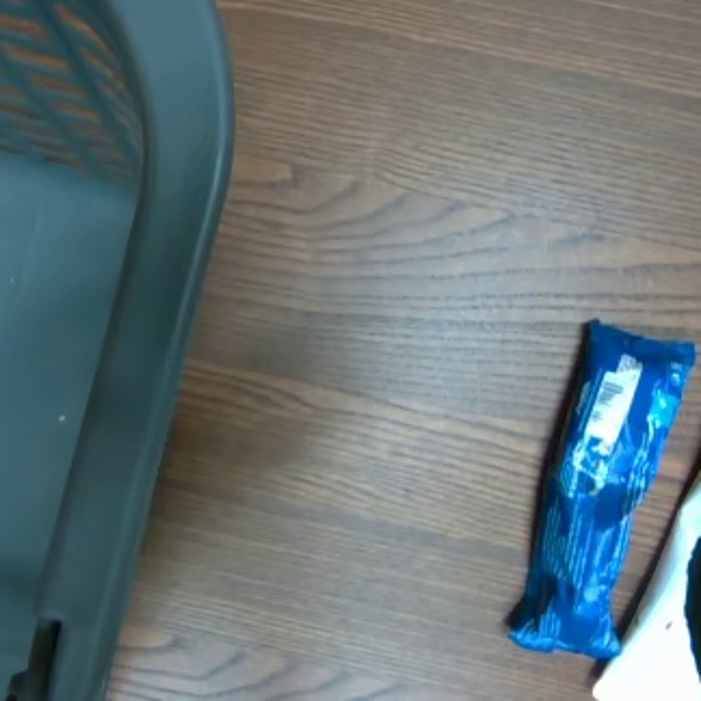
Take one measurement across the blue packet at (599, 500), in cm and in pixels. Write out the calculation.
Real span ~ 18.0 cm
Opposite edges: (561, 650), (641, 337)
Span in pixels = sqrt((641 - 561)**2 + (650 - 337)**2) = 323 px
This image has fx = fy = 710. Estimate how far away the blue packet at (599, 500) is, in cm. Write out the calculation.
Distance from the camera = focal length * real span / span in pixels = 710 * 18.0 / 323 = 39.6 cm
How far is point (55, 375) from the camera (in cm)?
38.0
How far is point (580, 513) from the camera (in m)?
0.380
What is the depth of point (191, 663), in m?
0.413
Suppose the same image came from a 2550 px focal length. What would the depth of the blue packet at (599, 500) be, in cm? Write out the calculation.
Distance from the camera = focal length * real span / span in pixels = 2550 * 18.0 / 323 = 142.1 cm
